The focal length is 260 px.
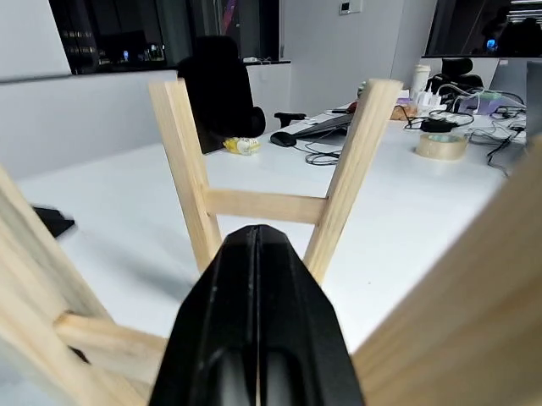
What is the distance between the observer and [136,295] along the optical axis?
1.008 ft

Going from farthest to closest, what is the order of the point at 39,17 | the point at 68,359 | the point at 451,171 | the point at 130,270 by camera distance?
the point at 39,17, the point at 451,171, the point at 130,270, the point at 68,359

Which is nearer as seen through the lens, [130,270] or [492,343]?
[492,343]

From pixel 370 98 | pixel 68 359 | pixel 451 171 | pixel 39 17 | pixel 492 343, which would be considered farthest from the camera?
pixel 39 17

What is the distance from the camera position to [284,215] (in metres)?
0.23

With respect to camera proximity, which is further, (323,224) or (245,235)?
(323,224)

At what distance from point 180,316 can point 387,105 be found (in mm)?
192

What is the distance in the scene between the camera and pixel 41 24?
967mm

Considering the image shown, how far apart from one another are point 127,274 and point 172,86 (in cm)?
24.5

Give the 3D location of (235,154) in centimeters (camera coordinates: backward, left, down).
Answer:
(-76.0, 8.3, -18.8)

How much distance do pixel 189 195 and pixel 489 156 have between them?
81.4cm

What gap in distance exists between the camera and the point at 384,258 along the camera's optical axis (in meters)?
0.36

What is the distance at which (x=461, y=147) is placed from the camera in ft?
2.18

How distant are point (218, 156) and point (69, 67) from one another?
0.92 m

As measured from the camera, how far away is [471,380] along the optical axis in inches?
2.66

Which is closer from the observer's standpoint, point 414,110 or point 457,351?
point 457,351

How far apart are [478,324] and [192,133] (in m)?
0.23

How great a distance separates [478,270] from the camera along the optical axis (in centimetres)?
7.0

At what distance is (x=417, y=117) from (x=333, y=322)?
1235 millimetres

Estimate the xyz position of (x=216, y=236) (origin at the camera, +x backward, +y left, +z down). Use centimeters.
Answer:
(-26.6, 4.9, 1.9)

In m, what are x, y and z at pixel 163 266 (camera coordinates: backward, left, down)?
(-0.350, 0.136, 0.066)

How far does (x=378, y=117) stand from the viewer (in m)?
0.19

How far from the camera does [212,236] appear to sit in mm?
259
